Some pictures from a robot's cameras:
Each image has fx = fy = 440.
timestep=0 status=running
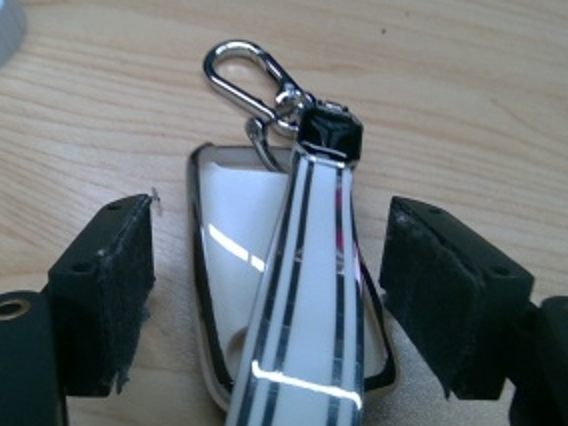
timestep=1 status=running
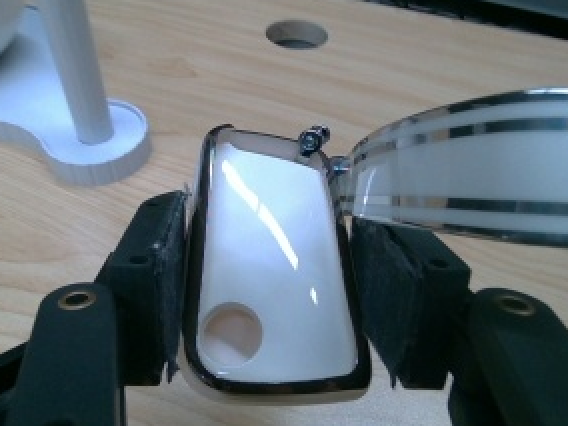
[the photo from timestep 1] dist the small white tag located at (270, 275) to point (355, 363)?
2.4 cm.
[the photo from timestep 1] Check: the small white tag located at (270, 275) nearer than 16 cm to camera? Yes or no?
Yes.
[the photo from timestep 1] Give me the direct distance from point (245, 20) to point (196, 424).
31.4 cm.
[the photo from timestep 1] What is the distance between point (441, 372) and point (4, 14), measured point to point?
28.6 cm.
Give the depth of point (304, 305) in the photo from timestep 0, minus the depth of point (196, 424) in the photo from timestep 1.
-8.2 cm.
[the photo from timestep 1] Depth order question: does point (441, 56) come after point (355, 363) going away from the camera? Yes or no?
Yes.
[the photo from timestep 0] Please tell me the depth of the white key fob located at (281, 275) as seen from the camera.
7.5 cm.
